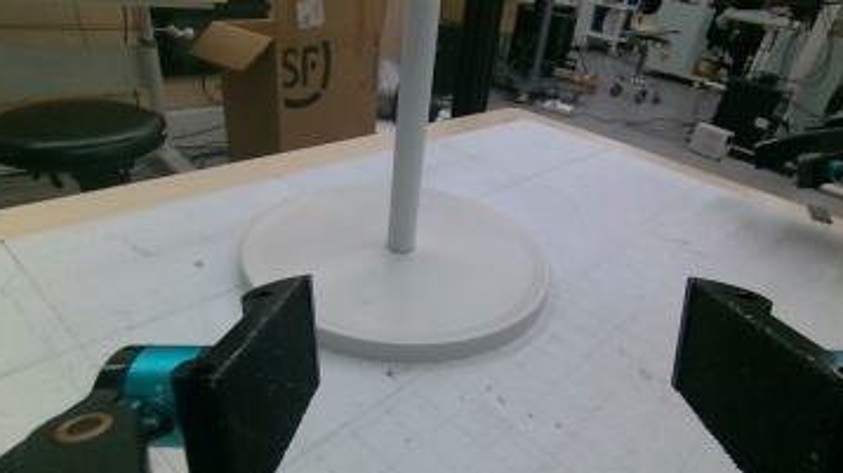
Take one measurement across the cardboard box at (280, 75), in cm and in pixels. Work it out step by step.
Physical size ≈ 57.5 cm
Edge pixels: (223, 87), (378, 56)
Size in the image = sqrt((378 - 223)^2 + (87 - 56)^2) = 158 px
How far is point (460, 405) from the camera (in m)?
0.25
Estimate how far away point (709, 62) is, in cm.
501.6
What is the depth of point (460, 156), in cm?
55.5
